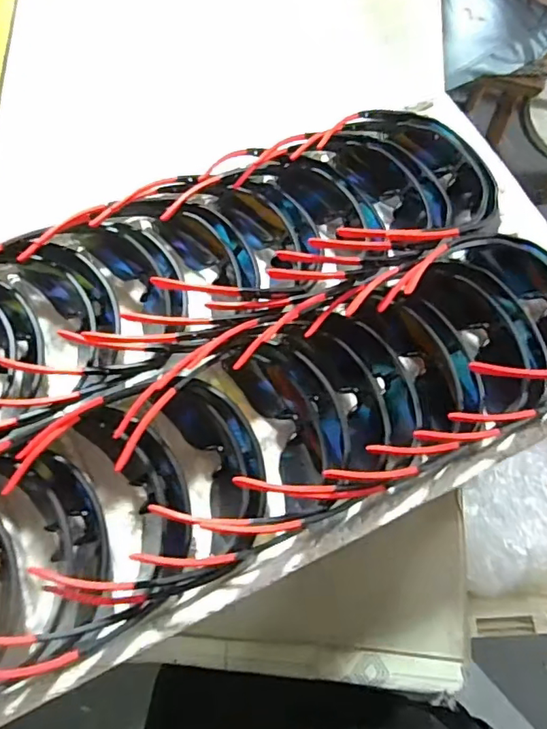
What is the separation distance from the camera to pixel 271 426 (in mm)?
482

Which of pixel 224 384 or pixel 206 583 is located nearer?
pixel 206 583

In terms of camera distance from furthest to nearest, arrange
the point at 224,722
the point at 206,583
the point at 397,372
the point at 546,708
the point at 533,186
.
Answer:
the point at 533,186 > the point at 546,708 > the point at 224,722 > the point at 397,372 > the point at 206,583

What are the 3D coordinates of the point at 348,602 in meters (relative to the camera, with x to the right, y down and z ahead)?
(0.061, 0.198, 0.486)

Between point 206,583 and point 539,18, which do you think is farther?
point 539,18

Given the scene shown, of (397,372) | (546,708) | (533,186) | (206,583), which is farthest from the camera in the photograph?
(533,186)

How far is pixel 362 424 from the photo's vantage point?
48.7 cm

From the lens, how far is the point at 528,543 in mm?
1083

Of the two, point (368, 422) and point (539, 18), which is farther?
point (539, 18)

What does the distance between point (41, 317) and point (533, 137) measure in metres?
1.68

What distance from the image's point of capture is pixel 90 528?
0.43m

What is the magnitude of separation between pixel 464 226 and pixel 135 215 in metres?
0.30

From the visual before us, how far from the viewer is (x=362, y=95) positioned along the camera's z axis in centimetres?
61.8

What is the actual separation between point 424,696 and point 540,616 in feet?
2.09

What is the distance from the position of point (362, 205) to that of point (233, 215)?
13.4cm

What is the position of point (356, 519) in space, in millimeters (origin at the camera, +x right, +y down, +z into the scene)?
(61, 115, 428)

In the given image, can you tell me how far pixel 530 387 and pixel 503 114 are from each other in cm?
104.0

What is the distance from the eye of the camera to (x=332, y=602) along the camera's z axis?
48.5 centimetres

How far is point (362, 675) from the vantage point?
47.9 centimetres

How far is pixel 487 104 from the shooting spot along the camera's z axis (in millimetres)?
1584

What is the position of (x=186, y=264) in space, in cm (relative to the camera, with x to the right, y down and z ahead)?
(-8.9, -10.2, 51.1)

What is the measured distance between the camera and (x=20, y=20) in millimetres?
571

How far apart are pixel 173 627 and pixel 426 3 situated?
0.77 metres
